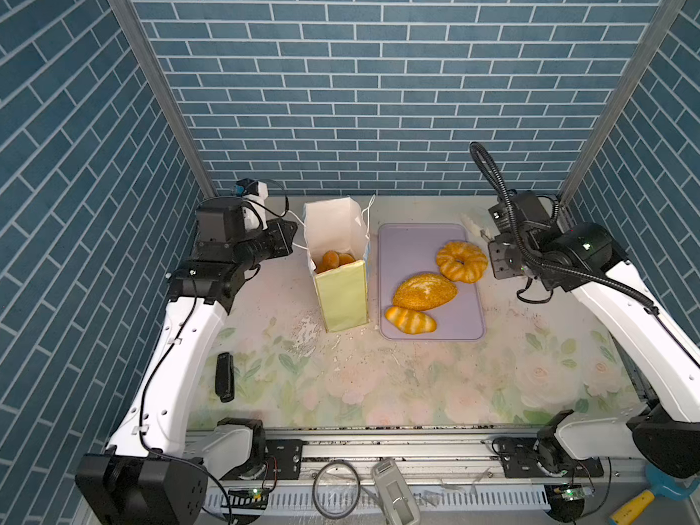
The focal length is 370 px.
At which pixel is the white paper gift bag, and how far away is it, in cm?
(332, 224), 88.6 cm
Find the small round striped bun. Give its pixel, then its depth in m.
(334, 258), 0.982 m
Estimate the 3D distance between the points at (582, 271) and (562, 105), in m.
0.76
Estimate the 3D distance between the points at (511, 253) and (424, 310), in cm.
41.3
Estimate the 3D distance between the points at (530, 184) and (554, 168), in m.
0.09
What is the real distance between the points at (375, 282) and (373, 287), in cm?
1.9
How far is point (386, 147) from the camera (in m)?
1.13
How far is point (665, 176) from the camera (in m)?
0.85
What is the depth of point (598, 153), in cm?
111.3
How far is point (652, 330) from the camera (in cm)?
41.8
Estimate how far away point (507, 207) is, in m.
0.52
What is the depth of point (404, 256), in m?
1.08
